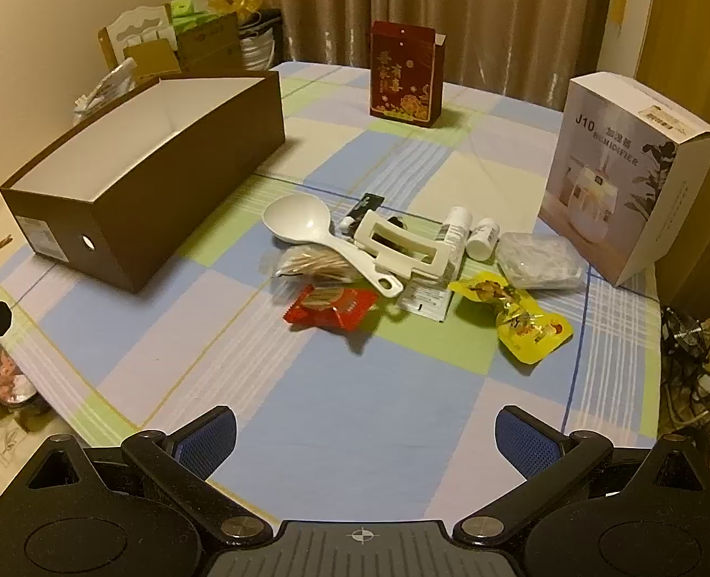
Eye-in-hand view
Taking depth into account, what's the distance between the red snack packet at pixel 333,310 and the white rice spoon at pixel 319,238? 94 millimetres.
What is the depth value of the red snack packet at pixel 333,310? 334 millimetres.
Report the depth value at the spot at pixel 189,46. 1085 millimetres.
The spot at pixel 226,426 from the spot at pixel 365,90, distance? 729 millimetres.
distance camera the spot at pixel 226,426 110 millimetres.
camera to the white rice spoon at pixel 319,238 longer than camera to the spot at pixel 351,294? True or false? True.
What's the distance to the spot at pixel 247,35 from the camera position? 1210 millimetres.
Depth reading at the spot at pixel 365,90? 708 millimetres.
